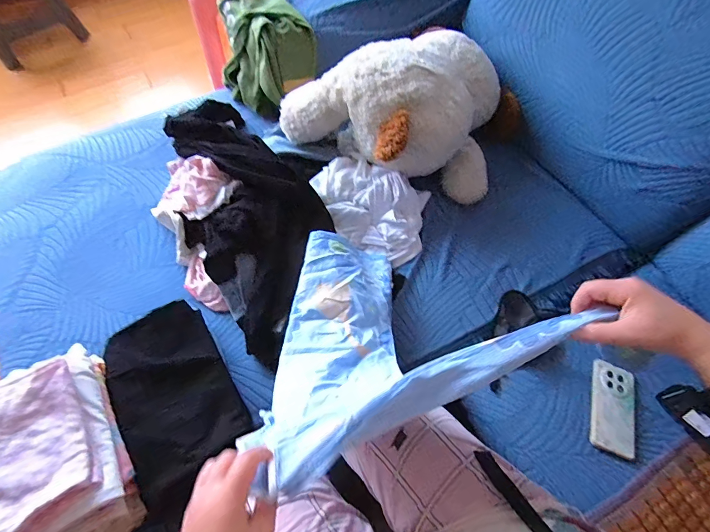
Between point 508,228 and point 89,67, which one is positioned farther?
point 89,67

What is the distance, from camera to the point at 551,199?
0.945m

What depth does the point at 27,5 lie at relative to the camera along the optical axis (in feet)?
4.877

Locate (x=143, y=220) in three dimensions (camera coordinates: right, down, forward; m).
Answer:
(-0.518, -0.111, 0.905)

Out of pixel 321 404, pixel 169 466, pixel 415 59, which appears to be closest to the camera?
pixel 321 404

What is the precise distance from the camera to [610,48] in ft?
2.621

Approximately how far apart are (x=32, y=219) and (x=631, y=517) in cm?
134.0

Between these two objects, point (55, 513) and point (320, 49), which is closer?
point (55, 513)

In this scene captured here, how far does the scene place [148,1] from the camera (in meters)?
1.617

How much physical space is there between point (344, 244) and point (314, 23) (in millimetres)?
643

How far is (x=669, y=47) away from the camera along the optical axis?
732mm

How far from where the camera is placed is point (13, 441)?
533mm

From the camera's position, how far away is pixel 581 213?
3.015 feet

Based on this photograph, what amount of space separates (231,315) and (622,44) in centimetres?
100.5

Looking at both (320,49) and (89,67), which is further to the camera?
(89,67)

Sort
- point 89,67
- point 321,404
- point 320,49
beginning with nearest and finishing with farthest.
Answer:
1. point 321,404
2. point 320,49
3. point 89,67

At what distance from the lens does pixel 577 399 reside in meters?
0.699

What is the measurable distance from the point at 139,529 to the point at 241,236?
1.729 feet

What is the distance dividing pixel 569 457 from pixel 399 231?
1.733 ft

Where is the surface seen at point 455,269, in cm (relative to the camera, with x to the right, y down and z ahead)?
(22.2, 0.8, 81.9)

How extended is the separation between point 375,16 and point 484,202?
59.8 centimetres

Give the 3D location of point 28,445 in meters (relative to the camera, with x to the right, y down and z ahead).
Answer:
(-0.473, 0.260, 0.537)

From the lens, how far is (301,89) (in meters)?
0.845
